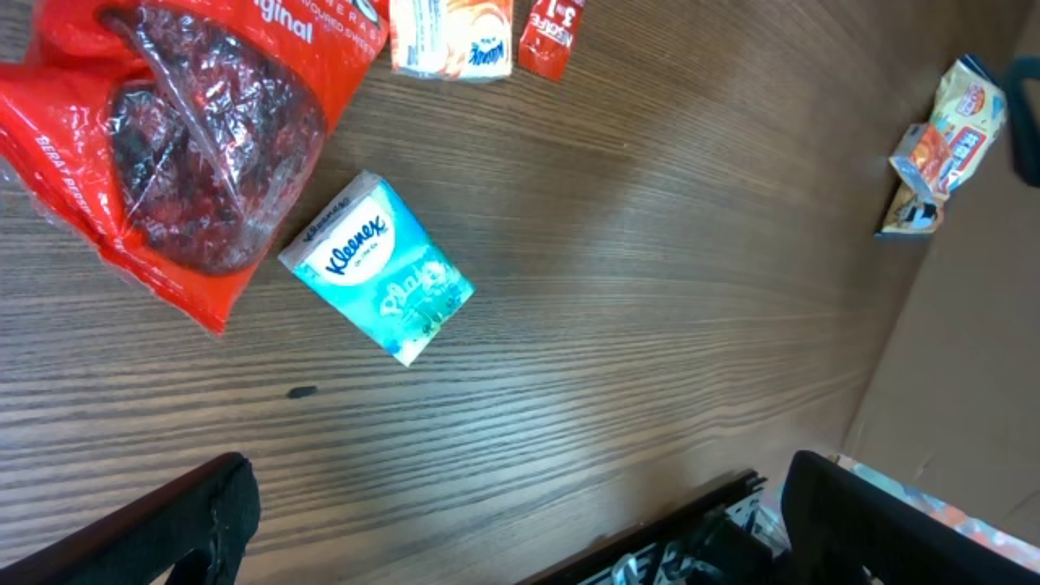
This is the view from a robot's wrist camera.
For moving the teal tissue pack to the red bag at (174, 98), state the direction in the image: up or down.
Up
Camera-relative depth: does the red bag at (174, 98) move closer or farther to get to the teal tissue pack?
Farther
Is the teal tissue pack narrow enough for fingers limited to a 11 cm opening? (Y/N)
Y
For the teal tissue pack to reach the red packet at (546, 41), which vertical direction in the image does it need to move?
Up
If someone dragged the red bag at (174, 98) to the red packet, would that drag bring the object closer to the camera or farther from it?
Farther
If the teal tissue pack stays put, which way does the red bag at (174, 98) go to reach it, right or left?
Right
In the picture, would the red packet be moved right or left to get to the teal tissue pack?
Left
